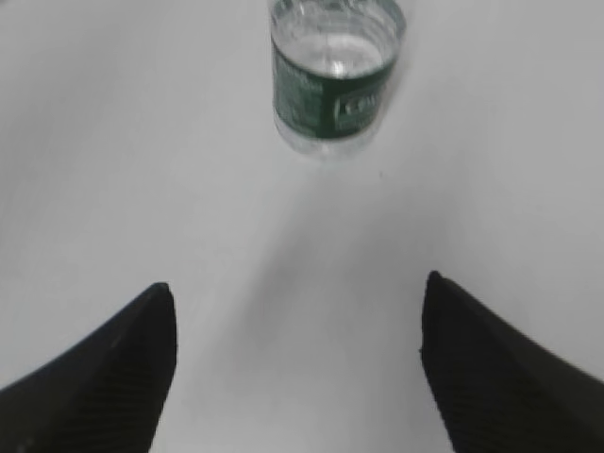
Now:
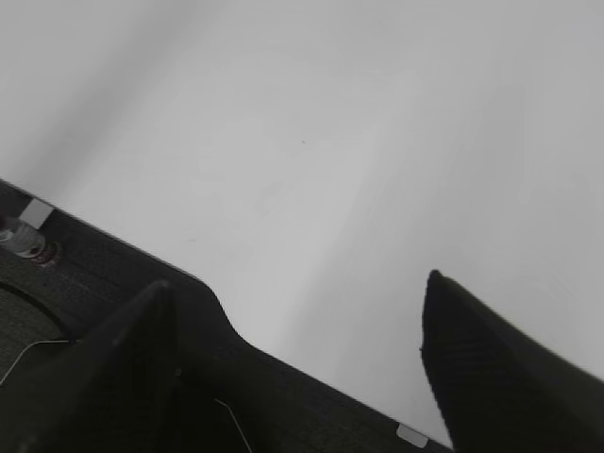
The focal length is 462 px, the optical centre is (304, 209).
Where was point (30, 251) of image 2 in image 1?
out of view
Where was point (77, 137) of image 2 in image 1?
out of view
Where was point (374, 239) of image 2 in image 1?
out of view
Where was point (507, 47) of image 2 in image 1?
[567, 262]
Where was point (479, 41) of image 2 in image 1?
[519, 253]
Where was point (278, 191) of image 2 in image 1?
out of view
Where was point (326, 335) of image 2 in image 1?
out of view
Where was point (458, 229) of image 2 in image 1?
out of view
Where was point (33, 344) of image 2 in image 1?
out of view
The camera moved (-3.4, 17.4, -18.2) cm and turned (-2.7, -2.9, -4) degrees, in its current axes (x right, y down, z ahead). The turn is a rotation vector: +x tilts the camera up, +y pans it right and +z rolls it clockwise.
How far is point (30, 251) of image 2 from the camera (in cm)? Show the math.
Match in image 1: out of view, so can't triangulate
Estimated depth ≈ 99.1 cm
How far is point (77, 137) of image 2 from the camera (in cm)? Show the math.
Match in image 1: out of view, so can't triangulate
Estimated depth ≈ 39.4 cm
